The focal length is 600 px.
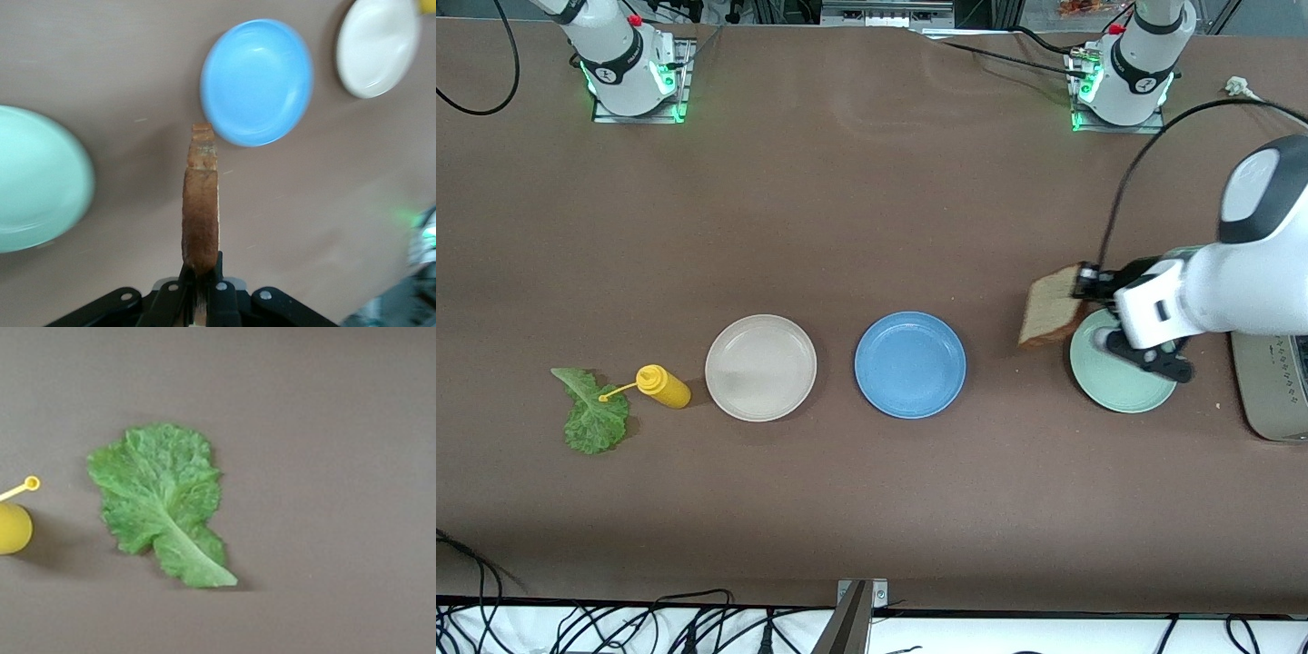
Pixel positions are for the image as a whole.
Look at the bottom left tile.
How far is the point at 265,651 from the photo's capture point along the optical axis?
551mm

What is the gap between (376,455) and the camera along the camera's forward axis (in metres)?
0.562

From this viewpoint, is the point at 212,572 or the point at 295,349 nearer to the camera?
the point at 212,572

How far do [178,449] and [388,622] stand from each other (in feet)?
0.828

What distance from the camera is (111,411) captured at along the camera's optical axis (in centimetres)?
57.5

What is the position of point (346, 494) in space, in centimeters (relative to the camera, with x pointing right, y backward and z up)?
(12.0, -56.0, -0.4)

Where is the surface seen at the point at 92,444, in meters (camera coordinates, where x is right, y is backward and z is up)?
(-0.116, -0.574, 0.041)

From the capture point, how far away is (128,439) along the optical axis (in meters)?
0.560

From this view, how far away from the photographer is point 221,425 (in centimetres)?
57.0

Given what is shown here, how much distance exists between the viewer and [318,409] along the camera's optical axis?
1.863 feet

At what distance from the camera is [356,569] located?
0.554 metres

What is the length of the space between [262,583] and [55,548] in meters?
0.196

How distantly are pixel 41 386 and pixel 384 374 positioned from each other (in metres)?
0.316

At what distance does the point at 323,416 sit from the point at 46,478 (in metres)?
0.263

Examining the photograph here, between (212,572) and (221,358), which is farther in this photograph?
(221,358)

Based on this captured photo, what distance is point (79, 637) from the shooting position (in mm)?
559

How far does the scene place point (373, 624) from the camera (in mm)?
549

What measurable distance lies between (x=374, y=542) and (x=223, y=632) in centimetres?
16.4

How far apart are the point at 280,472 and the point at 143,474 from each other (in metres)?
0.126

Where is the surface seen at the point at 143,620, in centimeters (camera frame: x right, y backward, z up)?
(-6.9, -55.8, -12.2)
